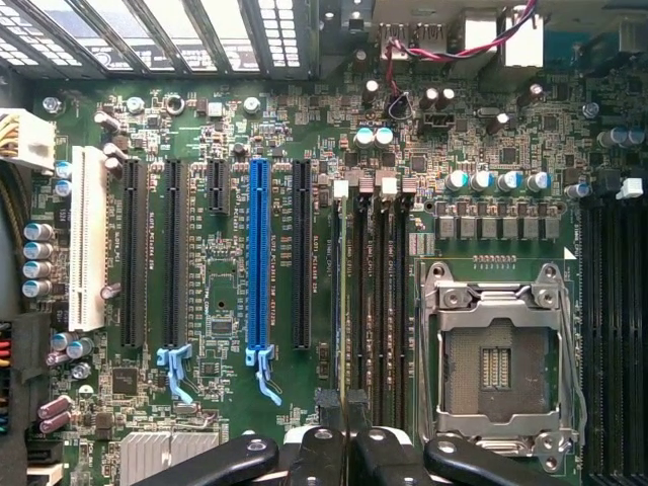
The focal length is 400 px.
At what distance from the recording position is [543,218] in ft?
0.640

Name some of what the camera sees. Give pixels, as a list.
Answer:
- ram (342, 294)

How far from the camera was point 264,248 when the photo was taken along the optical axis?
190 mm

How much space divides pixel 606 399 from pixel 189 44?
256mm

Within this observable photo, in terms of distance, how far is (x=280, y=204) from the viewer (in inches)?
7.81

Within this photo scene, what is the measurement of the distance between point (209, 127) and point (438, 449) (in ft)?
0.571

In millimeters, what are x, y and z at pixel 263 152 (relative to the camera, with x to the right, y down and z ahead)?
(-30, -48, 199)

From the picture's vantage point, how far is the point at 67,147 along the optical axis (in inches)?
7.78

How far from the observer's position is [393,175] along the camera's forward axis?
0.644ft

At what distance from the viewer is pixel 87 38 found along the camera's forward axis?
16.5 centimetres

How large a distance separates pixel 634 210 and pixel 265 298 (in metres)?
0.187

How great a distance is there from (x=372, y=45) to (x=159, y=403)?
20.4cm

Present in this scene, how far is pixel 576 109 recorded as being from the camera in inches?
7.91

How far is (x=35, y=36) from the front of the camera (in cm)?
16.3

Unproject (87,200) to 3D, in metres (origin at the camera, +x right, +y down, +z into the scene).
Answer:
(-0.111, -0.022, 0.186)
